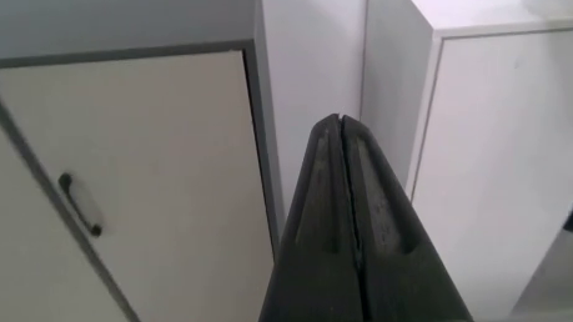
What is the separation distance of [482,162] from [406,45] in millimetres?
187

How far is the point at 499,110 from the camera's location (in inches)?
18.37

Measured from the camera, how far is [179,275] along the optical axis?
661 millimetres

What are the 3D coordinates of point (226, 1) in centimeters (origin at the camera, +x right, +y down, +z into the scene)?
(-7.0, -18.7, 47.7)

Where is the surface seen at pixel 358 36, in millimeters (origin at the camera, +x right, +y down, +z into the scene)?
(129, -219, 707)

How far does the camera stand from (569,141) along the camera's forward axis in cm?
50.8

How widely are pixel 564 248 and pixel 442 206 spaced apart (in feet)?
1.859

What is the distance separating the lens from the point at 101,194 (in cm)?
52.9

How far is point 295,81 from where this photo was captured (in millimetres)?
768

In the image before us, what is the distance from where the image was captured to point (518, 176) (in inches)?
21.47

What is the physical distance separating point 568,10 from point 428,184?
0.257 metres

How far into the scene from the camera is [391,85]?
566 mm

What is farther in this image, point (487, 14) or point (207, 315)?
point (207, 315)

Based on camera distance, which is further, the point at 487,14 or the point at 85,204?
the point at 85,204

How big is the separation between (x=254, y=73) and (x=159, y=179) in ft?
0.634

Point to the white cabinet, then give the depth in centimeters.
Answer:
(508, 154), 51.6 centimeters

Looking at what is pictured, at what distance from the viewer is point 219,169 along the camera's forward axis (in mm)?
511
